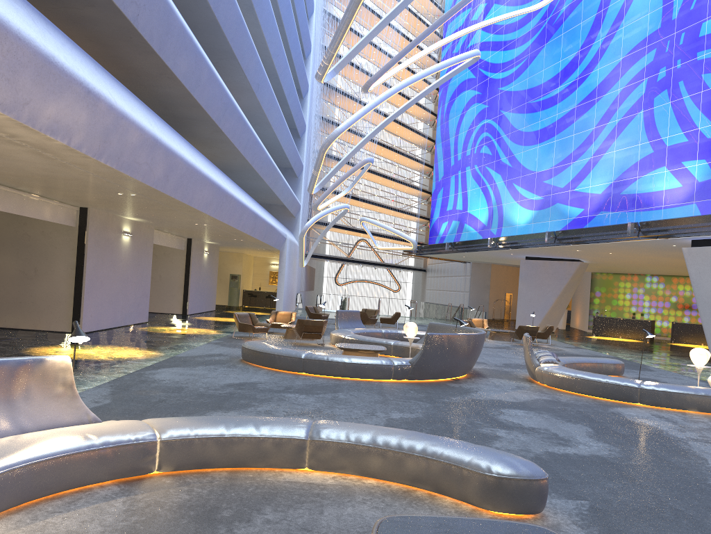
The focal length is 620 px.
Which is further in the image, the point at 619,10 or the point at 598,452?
the point at 619,10

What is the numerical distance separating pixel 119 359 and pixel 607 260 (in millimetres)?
26480

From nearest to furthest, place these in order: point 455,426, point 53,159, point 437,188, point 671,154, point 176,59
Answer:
point 455,426
point 53,159
point 176,59
point 671,154
point 437,188

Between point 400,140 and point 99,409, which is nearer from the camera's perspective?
point 99,409

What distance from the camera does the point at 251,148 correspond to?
21.6 m

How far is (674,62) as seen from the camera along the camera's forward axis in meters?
22.6

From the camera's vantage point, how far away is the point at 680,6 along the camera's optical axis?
73.9 feet

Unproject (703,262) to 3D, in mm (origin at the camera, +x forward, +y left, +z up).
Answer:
(20844, -11771, 865)

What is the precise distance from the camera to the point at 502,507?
4.97 m

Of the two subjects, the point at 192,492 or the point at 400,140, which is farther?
the point at 400,140

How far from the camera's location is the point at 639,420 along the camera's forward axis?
31.7 ft

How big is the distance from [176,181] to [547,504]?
10373 mm

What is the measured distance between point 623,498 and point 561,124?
2618 cm

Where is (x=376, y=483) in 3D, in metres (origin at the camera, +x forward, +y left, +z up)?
(5.64, -0.19, -1.79)

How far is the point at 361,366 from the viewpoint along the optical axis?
11.7 metres

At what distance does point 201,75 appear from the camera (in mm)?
14303

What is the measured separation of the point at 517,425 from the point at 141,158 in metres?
7.75

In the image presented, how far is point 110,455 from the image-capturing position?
506 centimetres

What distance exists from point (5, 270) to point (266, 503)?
14910 mm

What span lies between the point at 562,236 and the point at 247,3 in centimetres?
1540

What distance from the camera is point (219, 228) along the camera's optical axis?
21.2 metres

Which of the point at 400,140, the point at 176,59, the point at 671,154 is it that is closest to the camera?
the point at 176,59

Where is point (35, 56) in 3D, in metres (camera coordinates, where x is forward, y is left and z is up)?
(6.93, 3.60, 2.60)
